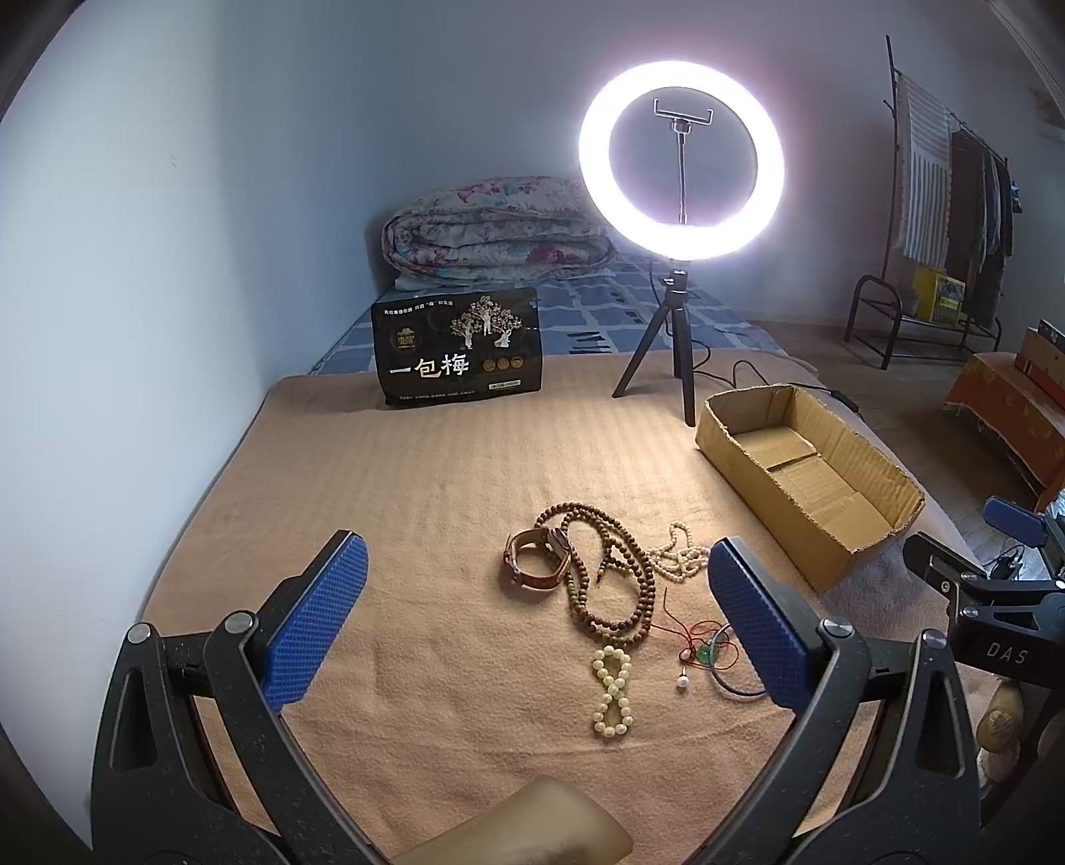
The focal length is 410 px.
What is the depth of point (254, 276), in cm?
54.3
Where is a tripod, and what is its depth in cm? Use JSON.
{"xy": [679, 154], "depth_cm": 38.7}
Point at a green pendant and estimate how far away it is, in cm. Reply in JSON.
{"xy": [706, 649], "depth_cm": 26.3}
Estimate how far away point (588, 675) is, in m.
0.26
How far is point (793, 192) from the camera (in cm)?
146.6
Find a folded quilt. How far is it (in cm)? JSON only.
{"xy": [493, 227], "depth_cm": 112.5}
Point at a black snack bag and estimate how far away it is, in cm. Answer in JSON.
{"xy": [460, 346], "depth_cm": 56.2}
